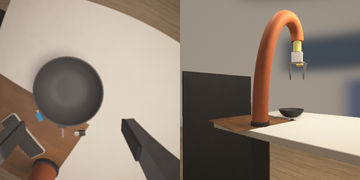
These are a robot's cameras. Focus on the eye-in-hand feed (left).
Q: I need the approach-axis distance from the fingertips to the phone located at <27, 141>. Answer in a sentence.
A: The forward distance from the fingertips along the approach axis to the phone located at <27, 141> is 22.9 cm.
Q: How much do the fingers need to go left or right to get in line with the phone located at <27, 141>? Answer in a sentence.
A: Lining my fingers up with the phone located at <27, 141> takes a sideways move of 16.2 cm to the left.
